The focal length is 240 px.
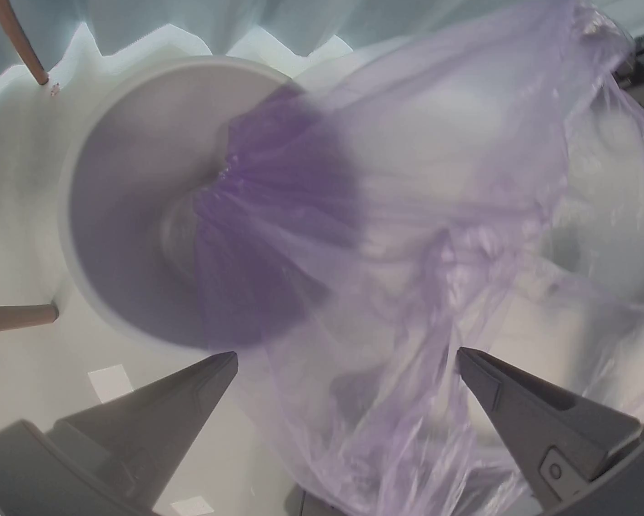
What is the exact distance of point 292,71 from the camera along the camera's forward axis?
435 millimetres

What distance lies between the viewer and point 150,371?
1.026 ft

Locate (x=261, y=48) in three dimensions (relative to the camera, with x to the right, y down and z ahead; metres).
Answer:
(-0.142, -0.444, 0.388)

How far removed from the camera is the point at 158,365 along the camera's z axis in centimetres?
32.0

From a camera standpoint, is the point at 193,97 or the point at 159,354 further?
the point at 159,354

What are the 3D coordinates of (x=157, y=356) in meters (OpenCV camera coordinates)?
(-0.261, 0.157, 0.322)

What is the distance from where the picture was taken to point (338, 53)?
0.48m

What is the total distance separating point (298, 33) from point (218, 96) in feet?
1.13

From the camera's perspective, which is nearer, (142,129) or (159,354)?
(142,129)

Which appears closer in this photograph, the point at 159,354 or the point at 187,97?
the point at 187,97

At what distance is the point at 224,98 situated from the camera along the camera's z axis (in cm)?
18.5

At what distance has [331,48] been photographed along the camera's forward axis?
472mm

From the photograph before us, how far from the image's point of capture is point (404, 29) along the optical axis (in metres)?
0.36

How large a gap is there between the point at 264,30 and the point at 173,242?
47.1cm

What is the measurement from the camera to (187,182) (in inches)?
12.32

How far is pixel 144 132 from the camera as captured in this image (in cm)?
15.8

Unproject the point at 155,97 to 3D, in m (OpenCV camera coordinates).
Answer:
(-0.133, -0.121, 0.138)

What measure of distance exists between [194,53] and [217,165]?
29.4 cm

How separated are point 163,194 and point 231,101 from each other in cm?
16.3

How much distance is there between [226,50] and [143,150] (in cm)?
32.5

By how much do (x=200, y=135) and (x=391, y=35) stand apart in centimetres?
48.9
